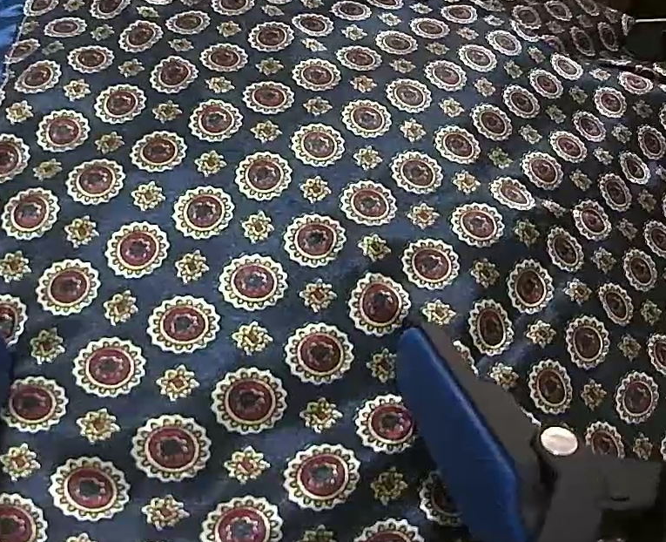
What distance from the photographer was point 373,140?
6.09 inches

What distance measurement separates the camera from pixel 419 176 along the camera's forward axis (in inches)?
5.99

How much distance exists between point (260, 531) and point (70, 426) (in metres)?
0.046

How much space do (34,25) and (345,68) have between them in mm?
114

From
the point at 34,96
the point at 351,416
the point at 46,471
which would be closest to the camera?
the point at 46,471

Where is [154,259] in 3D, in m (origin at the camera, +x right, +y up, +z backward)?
(-0.043, 0.002, -0.125)

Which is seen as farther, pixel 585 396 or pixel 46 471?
pixel 585 396

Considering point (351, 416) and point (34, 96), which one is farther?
point (34, 96)

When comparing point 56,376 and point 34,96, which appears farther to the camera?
point 34,96

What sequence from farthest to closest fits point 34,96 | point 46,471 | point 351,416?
1. point 34,96
2. point 351,416
3. point 46,471

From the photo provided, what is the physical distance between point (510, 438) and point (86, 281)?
0.324ft

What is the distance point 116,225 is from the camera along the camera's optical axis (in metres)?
0.127

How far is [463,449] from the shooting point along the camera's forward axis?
92mm

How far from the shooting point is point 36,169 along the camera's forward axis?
0.128 meters

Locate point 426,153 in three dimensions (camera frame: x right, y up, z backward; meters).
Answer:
(0.029, 0.034, -0.157)

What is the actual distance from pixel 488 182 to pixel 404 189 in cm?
2.9

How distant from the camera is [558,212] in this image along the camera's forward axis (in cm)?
15.7

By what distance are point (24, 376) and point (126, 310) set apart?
0.094ft

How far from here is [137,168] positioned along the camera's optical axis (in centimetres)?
13.5

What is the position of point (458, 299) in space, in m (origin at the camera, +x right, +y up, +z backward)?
(0.033, -0.008, -0.136)

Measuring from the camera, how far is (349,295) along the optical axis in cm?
13.0

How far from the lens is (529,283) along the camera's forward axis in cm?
14.3

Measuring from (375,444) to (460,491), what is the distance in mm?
28
